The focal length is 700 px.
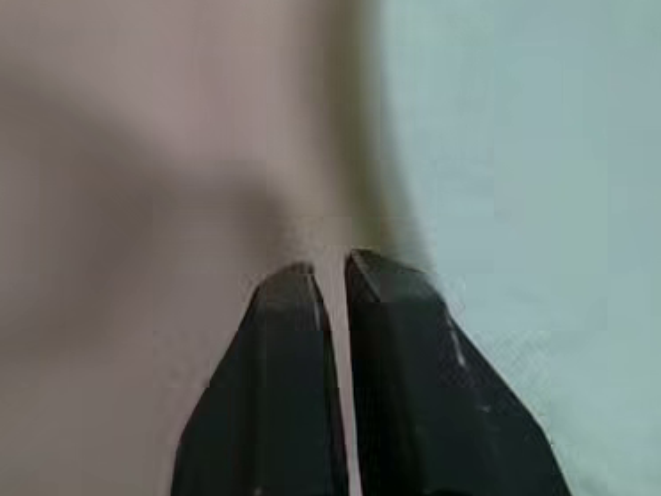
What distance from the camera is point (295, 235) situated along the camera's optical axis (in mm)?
123

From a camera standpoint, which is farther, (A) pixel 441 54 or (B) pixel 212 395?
(A) pixel 441 54

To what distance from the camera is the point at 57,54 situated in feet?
0.367

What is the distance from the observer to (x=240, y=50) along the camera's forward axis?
5.05 inches

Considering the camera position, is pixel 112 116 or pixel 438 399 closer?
pixel 438 399

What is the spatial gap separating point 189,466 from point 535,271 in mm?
95

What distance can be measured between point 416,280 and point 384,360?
0.64 inches

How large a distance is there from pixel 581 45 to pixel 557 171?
3.6 cm

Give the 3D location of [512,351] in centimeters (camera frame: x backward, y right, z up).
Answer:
(-13.4, 3.3, -1.9)

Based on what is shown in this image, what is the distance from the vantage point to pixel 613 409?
146 millimetres

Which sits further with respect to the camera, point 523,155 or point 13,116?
point 523,155

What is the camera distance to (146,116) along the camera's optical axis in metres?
0.117

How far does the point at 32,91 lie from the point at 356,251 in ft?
0.193

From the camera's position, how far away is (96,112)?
113 millimetres

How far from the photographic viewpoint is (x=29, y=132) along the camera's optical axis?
10.6 cm

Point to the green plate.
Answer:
(585,208)

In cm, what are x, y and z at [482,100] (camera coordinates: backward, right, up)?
(-14.4, 3.0, 3.0)

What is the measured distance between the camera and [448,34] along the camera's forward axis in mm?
143
